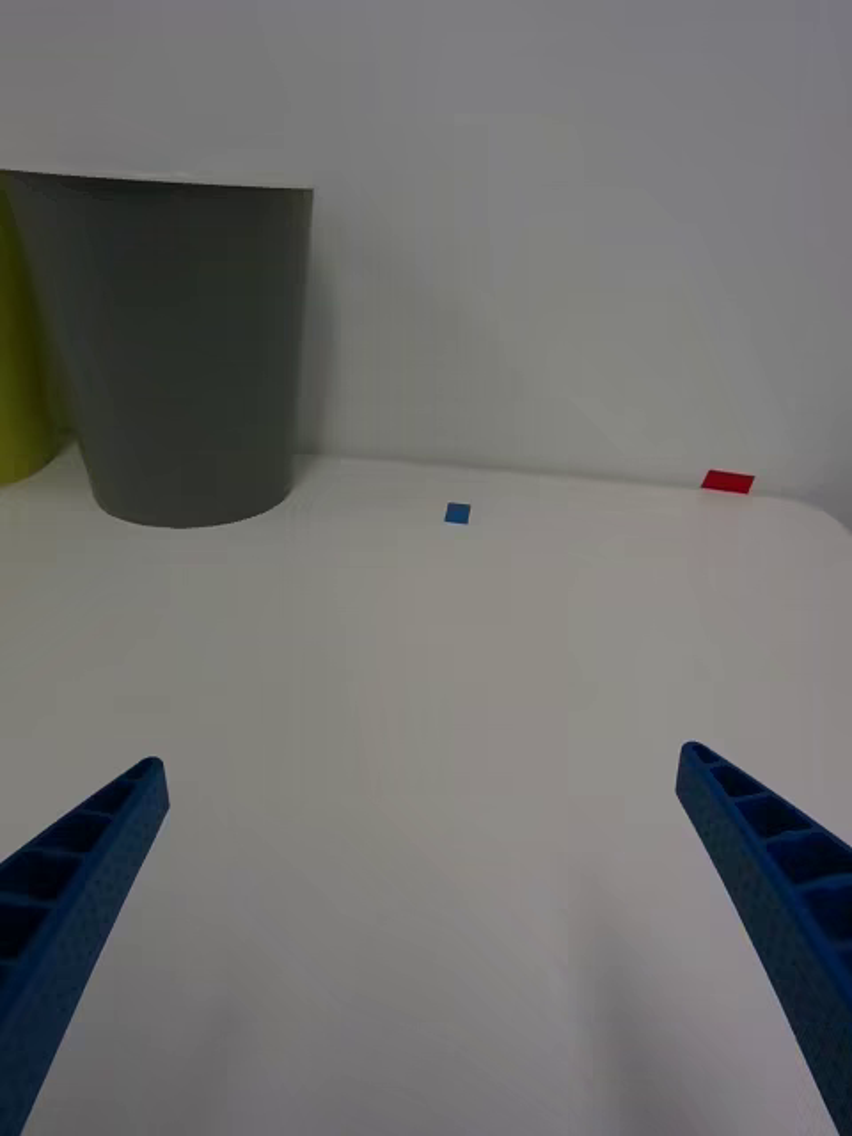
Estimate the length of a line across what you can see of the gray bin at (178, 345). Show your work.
Real size ≈ 22.9 cm
Edges: (139, 522), (160, 184)
Size in pixels = sqrt((160 - 139)^2 + (522 - 184)^2) = 339 px
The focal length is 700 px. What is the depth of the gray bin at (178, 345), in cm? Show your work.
Distance from the camera = focal length * real size / size in pixels = 700 * 22.9 / 339 = 47.3 cm
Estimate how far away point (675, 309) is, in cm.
57.8
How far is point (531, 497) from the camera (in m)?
0.61
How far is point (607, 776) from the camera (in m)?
0.32
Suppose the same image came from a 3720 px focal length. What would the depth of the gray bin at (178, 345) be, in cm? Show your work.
Distance from the camera = focal length * real size / size in pixels = 3720 * 22.9 / 339 = 251.3 cm
